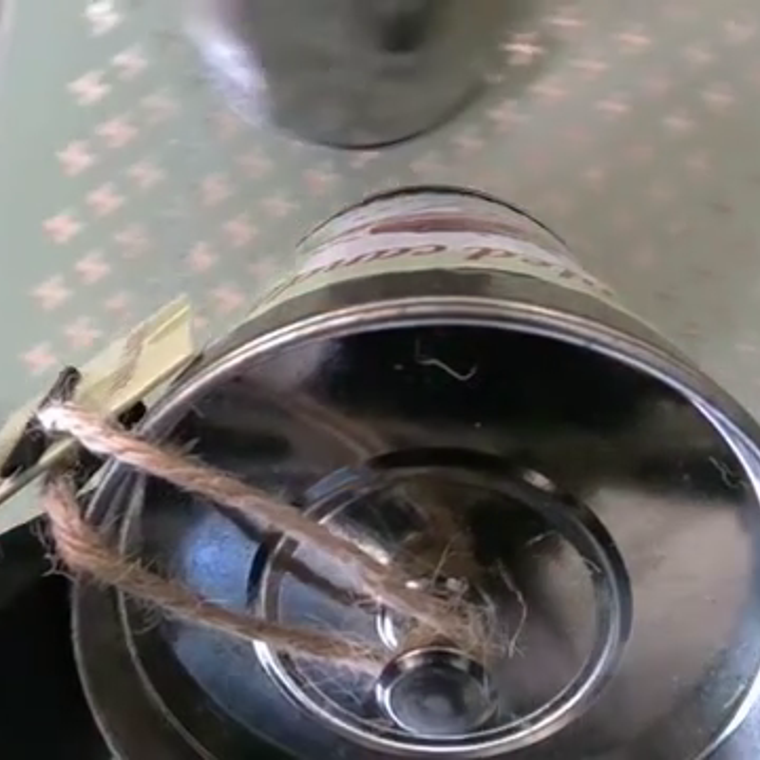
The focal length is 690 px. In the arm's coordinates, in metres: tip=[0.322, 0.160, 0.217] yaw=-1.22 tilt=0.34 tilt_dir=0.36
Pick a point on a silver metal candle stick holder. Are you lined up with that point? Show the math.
Silver metal candle stick holder: pixel (469, 486)
Going straight down, the gripper lands at: (431, 506)
Offset right in the picture ≈ 0.001 m
Offset up in the picture ≈ 0.009 m
Picture right, in the arm's axes = (cos(yaw), sin(yaw)) = (cos(-1.22), sin(-1.22)) = (0.344, -0.939)
Picture up, in the arm's axes = (-sin(yaw), cos(yaw)) = (0.939, 0.344)
Move = offset right · picture right + offset up · picture up = 0.001 · (0.344, -0.939) + 0.009 · (0.939, 0.344) = (0.009, 0.002) m
New position = tip + move = (0.322, 0.160) + (0.009, 0.002) = (0.331, 0.162) m
Length of the move = √(0.009² + 0.002²) = 0.009 m
Lined up (within 0.02 m)? 0.009 < 0.02, so yes
